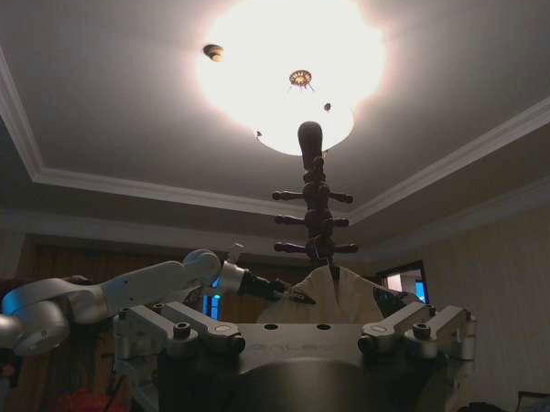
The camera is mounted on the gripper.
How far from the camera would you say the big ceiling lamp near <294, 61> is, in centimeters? 209.6 centimeters.
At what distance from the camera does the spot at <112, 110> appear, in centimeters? 247.9 centimeters.
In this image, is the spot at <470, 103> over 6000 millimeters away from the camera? No.
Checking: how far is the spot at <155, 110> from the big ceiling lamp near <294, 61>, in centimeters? 103.4 centimeters.
